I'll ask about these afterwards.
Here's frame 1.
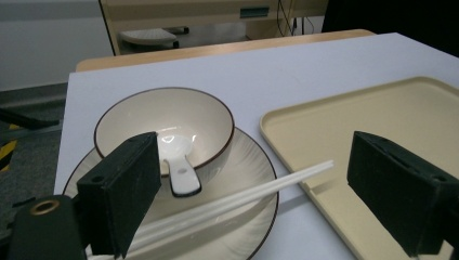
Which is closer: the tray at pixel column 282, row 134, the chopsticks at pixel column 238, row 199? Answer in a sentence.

The tray at pixel column 282, row 134 and the chopsticks at pixel column 238, row 199 differ in depth, and the closer of them is the chopsticks.

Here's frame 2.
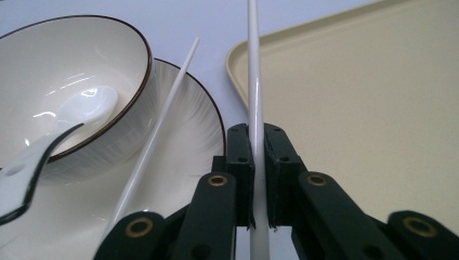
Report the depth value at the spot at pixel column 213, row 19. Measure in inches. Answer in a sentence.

The distance between the lens and the spot at pixel column 213, row 19 is 10.6 inches.

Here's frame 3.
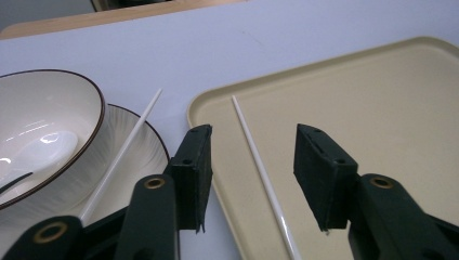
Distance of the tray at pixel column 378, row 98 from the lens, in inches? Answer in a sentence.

From where the picture was taken, the tray at pixel column 378, row 98 is about 10.5 inches away.

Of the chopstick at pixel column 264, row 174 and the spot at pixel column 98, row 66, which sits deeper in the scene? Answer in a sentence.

Of the two, the chopstick at pixel column 264, row 174 and the spot at pixel column 98, row 66, the farther is the spot at pixel column 98, row 66.

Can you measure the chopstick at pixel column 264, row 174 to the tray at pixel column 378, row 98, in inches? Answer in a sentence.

The chopstick at pixel column 264, row 174 and the tray at pixel column 378, row 98 sit about 6.8 inches from each other.

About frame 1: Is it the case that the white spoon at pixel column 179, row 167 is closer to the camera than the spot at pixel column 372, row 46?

Yes.

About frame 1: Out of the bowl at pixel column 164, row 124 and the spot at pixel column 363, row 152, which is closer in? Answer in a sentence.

The nearer to the camera, of the bowl at pixel column 164, row 124 and the spot at pixel column 363, row 152, is the spot at pixel column 363, row 152.

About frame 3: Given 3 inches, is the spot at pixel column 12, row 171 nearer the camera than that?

No.

